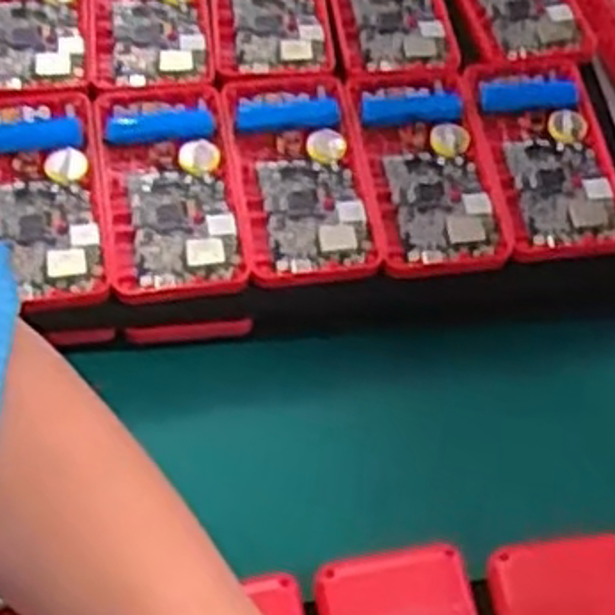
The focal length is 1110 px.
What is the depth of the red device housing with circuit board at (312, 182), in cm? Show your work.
Opposite edges: (288, 78), (321, 283)
Physical size ≈ 10.1 cm
Size in the image = √((321 − 288)² + (283 − 78)²) = 208 px
Distance = focal length × physical size / size in the image = 1110 × 10.1 / 208 = 53.9 cm
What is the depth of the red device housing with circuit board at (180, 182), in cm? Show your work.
Opposite edges: (158, 88), (181, 299)
Physical size ≈ 10.0 cm
Size in the image = √((181 − 158)² + (299 − 88)²) = 212 px
Distance = focal length × physical size / size in the image = 1110 × 10.0 / 212 = 52.4 cm
